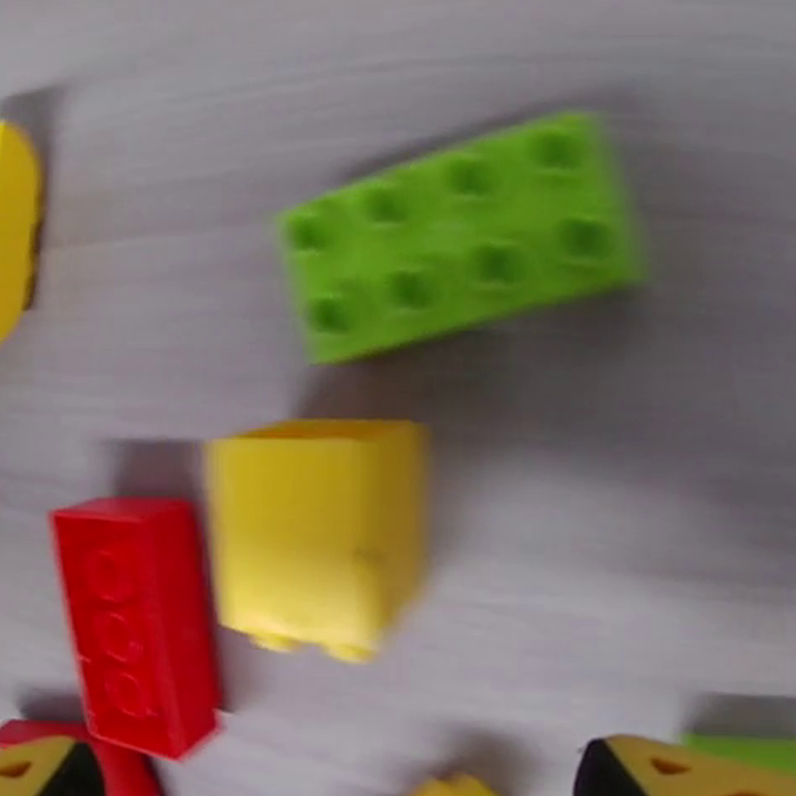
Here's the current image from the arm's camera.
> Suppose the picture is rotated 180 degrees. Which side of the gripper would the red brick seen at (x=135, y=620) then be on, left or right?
right
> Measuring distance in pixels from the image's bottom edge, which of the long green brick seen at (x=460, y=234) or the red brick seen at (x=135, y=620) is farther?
the long green brick
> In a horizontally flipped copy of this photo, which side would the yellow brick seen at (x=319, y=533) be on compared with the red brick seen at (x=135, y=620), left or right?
left
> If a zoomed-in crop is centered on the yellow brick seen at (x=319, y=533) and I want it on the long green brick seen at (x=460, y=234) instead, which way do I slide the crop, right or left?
right
